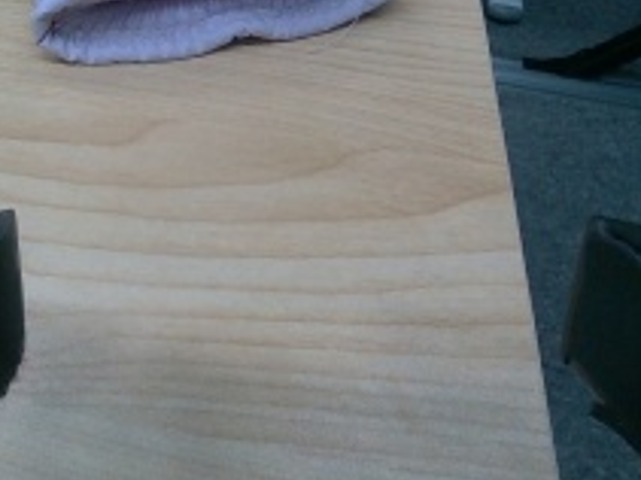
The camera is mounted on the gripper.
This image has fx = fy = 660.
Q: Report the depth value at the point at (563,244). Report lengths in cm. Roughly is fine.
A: It's roughly 103 cm from the lens.
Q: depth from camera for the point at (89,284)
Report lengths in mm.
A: Roughly 139 mm.
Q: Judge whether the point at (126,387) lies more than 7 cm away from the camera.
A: yes
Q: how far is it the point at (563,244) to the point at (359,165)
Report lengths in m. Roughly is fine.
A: Just about 0.92 m.
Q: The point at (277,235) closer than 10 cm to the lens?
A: no
